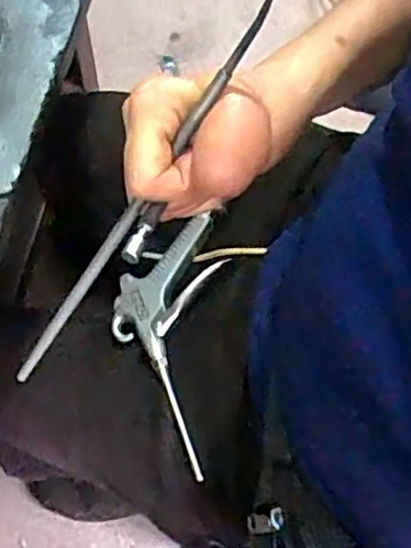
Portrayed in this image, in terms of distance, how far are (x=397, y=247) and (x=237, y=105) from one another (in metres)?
0.106

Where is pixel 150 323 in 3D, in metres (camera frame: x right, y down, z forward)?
(-0.046, 0.038, 0.560)

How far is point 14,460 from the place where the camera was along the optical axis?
2.003 ft

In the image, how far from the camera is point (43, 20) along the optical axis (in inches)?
19.22

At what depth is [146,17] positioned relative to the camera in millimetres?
1196

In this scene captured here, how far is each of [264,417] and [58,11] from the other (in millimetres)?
337

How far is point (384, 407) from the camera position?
37.8 cm

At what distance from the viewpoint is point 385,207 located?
339mm

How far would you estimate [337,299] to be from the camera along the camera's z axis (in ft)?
1.346

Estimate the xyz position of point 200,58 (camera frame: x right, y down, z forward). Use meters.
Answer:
(-0.008, -0.383, 1.178)

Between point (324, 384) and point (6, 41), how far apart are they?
32.7 centimetres

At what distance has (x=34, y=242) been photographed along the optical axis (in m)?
0.638

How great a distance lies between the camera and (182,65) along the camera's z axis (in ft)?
3.820

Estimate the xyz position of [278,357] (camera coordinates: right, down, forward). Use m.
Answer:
(0.050, 0.056, 0.503)

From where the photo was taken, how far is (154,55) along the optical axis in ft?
3.864

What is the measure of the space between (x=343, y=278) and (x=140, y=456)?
25.6 centimetres
